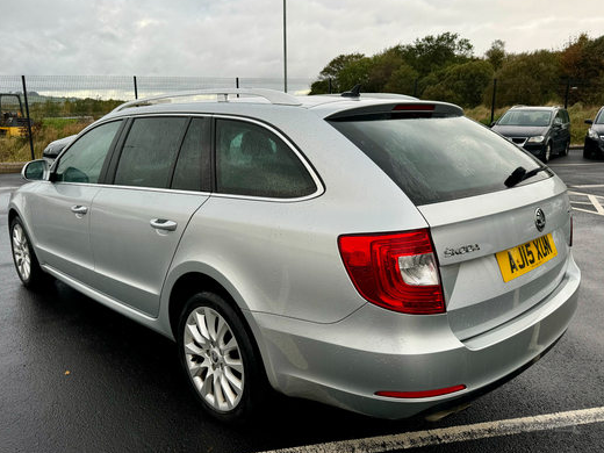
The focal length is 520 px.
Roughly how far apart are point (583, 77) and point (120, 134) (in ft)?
189

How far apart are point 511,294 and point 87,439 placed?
2191mm

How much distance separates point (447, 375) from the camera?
203cm

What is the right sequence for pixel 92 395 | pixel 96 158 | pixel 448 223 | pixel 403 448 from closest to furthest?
pixel 448 223
pixel 403 448
pixel 92 395
pixel 96 158

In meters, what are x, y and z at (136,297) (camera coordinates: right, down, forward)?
(-1.03, 0.44, 3.21)

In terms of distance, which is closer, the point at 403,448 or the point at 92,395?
the point at 403,448

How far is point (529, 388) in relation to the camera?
3106 millimetres

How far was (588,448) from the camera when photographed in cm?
253

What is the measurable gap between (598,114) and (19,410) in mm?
18179

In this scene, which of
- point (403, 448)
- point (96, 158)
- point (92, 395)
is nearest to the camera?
point (403, 448)

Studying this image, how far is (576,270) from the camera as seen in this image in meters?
2.98

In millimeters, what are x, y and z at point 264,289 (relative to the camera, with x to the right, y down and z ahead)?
(-168, 281, 2303)

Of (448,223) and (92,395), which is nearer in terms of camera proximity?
(448,223)

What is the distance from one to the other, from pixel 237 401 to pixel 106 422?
77cm

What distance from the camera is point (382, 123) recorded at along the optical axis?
2.55 m

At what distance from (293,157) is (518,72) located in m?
40.1

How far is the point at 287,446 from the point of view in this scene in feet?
8.44

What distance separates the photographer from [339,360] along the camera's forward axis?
2109mm

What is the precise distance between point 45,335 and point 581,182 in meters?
11.2

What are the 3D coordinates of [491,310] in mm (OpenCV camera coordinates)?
(803, 356, 2213)

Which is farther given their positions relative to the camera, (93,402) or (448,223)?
(93,402)

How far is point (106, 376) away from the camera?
3278 mm

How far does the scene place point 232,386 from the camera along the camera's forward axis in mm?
2635
